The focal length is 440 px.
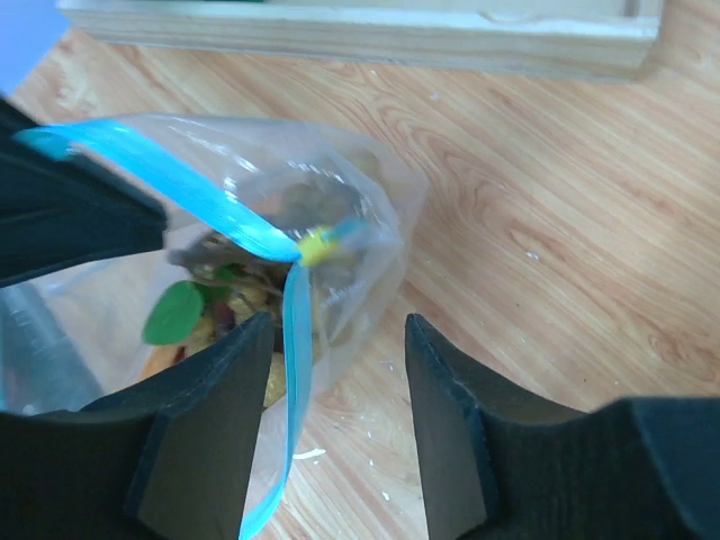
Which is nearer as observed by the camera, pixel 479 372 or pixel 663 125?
pixel 479 372

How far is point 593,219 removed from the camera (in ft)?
1.097

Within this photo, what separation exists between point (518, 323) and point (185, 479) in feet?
0.987

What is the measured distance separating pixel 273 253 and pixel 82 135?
0.071 metres

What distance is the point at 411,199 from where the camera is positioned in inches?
14.74

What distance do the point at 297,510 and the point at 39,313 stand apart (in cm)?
33.5

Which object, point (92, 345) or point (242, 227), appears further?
point (92, 345)

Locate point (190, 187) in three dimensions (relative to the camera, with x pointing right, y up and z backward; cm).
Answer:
(-5.6, 2.7, -14.6)

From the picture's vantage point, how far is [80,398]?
418mm

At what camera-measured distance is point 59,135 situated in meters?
0.138

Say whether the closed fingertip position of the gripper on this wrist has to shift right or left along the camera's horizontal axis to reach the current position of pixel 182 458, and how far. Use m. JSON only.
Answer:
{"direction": "left", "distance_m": 0.023}

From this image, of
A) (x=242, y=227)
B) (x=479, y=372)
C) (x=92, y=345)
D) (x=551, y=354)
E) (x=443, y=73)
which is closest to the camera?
(x=479, y=372)

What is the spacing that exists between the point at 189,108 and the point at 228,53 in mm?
71

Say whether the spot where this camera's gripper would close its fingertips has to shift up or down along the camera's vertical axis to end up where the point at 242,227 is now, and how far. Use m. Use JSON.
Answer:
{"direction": "up", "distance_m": 0.033}

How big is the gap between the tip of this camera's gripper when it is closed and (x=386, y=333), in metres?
0.214

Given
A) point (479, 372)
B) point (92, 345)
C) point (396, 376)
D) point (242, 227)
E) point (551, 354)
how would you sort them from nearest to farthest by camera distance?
1. point (479, 372)
2. point (242, 227)
3. point (551, 354)
4. point (396, 376)
5. point (92, 345)

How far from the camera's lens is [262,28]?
1.317 feet

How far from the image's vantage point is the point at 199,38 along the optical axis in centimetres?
44.7

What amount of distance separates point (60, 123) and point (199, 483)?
1.890 ft

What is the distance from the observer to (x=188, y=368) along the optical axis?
0.313 ft

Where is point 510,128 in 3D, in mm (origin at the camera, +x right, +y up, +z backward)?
(129, 116, -365)

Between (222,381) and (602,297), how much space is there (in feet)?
1.021

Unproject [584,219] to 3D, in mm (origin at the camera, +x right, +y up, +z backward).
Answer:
(176, 37, -336)

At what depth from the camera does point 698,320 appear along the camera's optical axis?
0.304m

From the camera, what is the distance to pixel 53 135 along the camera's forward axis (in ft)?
0.456

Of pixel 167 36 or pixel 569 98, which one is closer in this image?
pixel 569 98

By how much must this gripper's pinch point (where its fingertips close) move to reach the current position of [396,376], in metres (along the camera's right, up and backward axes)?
(0.038, -0.067, -0.200)
